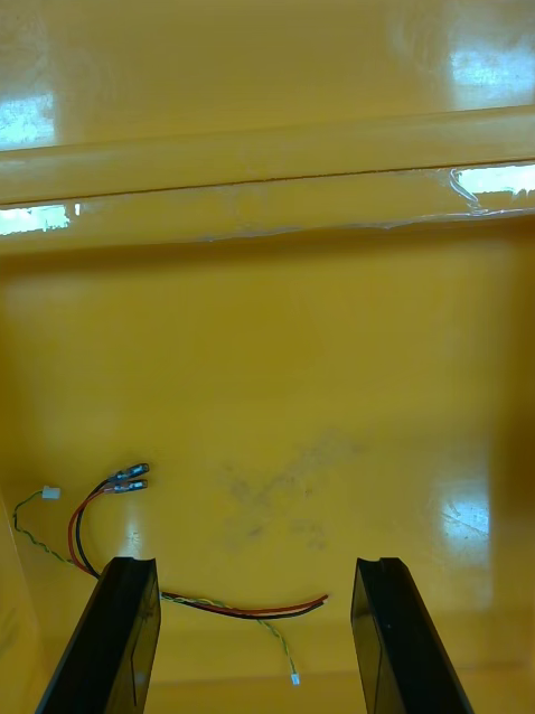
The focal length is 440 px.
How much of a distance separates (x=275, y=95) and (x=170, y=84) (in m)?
0.045

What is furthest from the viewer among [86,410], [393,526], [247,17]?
[393,526]

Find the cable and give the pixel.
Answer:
[234, 611]

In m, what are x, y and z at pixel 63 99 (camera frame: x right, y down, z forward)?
(-0.087, -0.110, 0.184)

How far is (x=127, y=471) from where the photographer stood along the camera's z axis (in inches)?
9.14

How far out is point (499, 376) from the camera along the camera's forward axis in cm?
22.2

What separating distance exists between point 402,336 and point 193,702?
9.70 inches

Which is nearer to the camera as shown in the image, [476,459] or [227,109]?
[227,109]

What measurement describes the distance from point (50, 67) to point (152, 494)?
0.205 meters

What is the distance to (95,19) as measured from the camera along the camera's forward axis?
6.95 inches

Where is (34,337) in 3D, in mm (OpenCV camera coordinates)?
(-114, -10, 212)

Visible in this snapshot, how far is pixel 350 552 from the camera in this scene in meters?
0.248

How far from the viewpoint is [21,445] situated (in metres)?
0.228

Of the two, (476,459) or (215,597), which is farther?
(215,597)

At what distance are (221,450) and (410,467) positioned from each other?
10.0 centimetres

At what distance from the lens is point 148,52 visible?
0.180 m

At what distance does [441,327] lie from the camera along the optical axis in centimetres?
21.5

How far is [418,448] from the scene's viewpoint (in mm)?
232
